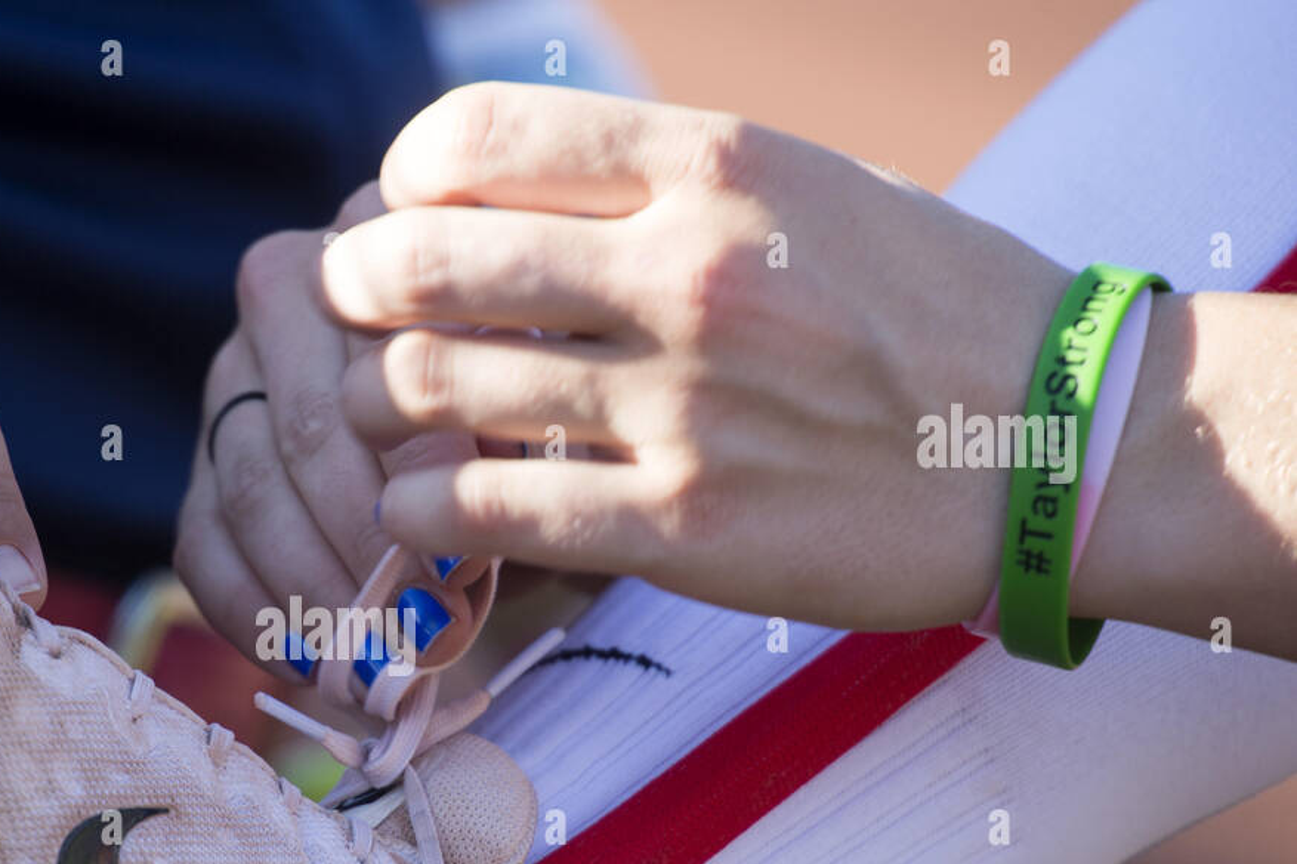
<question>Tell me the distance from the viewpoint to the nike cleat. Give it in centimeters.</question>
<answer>roughly 46 cm</answer>
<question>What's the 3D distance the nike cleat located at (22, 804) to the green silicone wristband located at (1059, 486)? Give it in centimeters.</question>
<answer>roughly 18 cm</answer>
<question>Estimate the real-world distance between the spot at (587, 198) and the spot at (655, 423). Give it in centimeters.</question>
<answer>roughly 4 cm</answer>
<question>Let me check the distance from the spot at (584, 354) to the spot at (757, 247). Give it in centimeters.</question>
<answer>roughly 3 cm</answer>
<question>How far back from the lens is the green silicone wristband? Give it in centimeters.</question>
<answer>roughly 46 cm</answer>
